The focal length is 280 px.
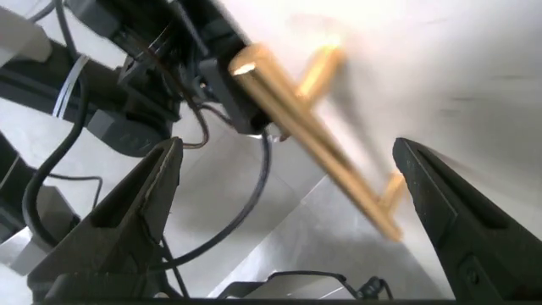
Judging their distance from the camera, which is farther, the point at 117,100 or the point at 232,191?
the point at 232,191

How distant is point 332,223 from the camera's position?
82.2 centimetres

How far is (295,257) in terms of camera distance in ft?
2.709

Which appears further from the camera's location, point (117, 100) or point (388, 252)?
point (388, 252)

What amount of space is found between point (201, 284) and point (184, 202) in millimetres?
326

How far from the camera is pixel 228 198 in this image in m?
0.775

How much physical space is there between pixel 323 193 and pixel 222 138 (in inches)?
15.49

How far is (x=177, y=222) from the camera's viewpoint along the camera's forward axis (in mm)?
731

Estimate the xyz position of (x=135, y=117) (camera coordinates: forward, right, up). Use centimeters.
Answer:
(26.5, -12.8, 3.3)

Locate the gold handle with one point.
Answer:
[313, 139]

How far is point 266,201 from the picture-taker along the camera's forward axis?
2.794ft

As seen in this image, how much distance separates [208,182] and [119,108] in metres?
0.484

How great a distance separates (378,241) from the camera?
0.728 meters

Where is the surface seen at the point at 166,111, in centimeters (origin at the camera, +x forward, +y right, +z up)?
(27.2, -10.1, 4.0)

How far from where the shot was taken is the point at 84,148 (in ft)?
1.809

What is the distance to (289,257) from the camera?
84.0cm

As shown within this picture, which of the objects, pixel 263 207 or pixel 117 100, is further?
pixel 263 207

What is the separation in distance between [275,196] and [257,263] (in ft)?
0.756
